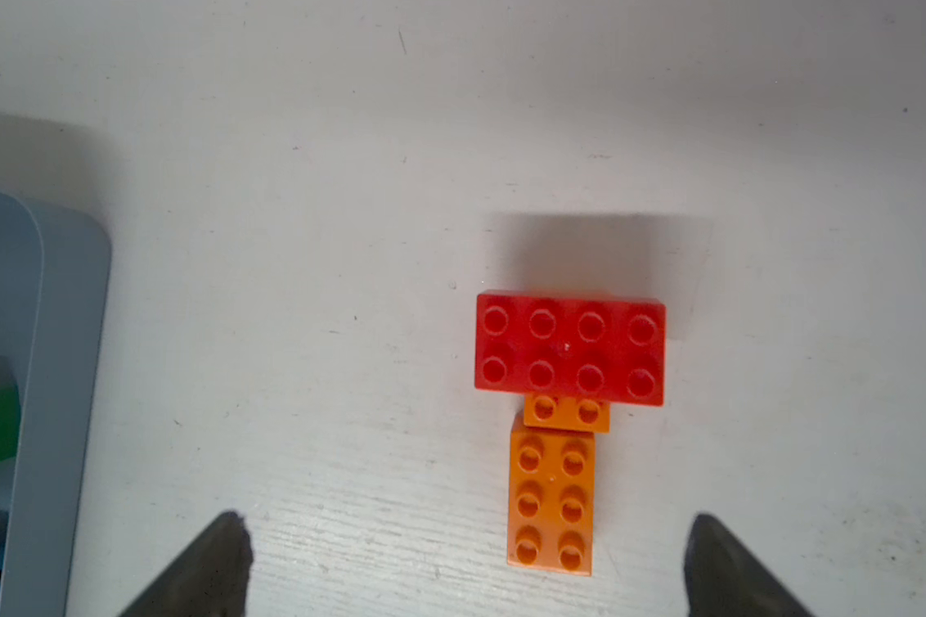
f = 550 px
The along-axis distance from the fingertips to the red brick at (x=568, y=348) works out to 8.9 centimeters.
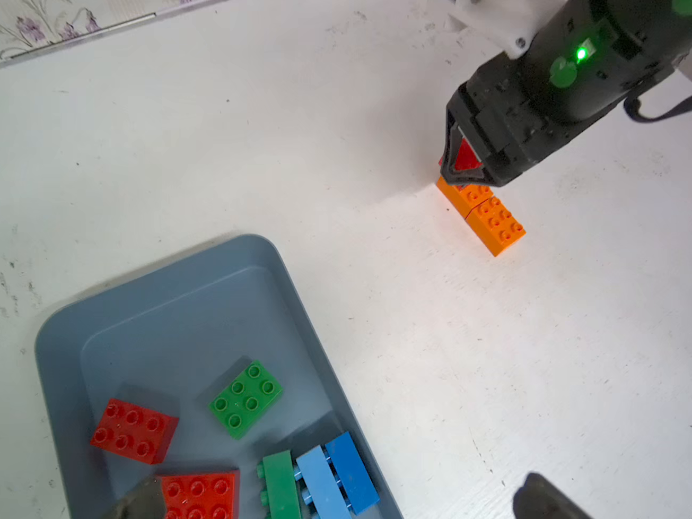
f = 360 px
The along-axis distance from the fingertips to the loose bricks at (x=245, y=400) works out to 14.2 centimeters.
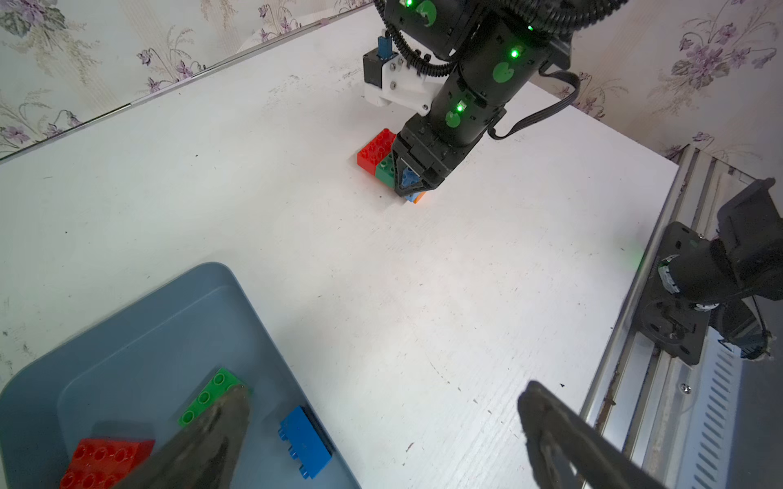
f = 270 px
The along-axis distance from the fingertips to the blue brick at (x=304, y=442) works out to 6.7 centimeters.
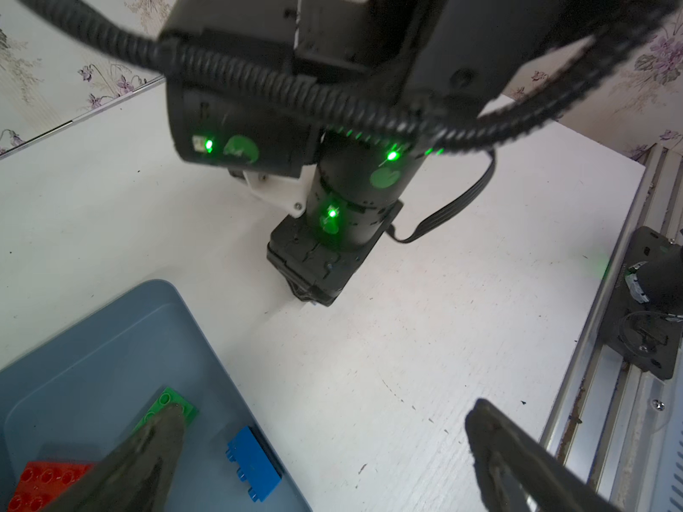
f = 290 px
The along-axis distance from the fingertips to the grey-blue tray at (x=78, y=345) works out to 14.7 centimeters.
